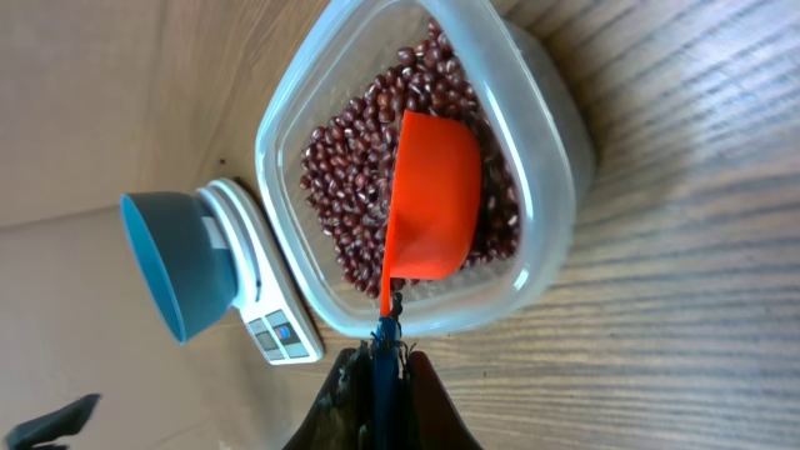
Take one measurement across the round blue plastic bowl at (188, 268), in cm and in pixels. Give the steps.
True span ≈ 14.0 cm
Edges: (153, 192), (213, 321)
Span in pixels = √((213 - 153)² + (321 - 192)²) = 142 px
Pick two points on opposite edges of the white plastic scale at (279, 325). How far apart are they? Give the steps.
True span ≈ 21.4 cm
Edges: (214, 180), (294, 362)
Span in pixels = √((294 - 214)² + (362 - 180)²) = 199 px
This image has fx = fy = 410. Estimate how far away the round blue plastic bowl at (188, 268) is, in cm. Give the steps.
Depth = focal length × true span / span in pixels = 410 × 14.0 / 142 = 40.4 cm
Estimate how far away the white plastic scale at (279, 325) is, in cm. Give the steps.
Depth = focal length × true span / span in pixels = 410 × 21.4 / 199 = 44.1 cm
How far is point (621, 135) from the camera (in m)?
0.149
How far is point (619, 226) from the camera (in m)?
0.159
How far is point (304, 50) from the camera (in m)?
0.153
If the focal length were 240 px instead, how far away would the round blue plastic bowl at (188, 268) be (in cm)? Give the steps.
Depth = focal length × true span / span in pixels = 240 × 14.0 / 142 = 23.7 cm
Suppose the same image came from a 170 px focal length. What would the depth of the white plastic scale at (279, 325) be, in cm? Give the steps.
Depth = focal length × true span / span in pixels = 170 × 21.4 / 199 = 18.3 cm
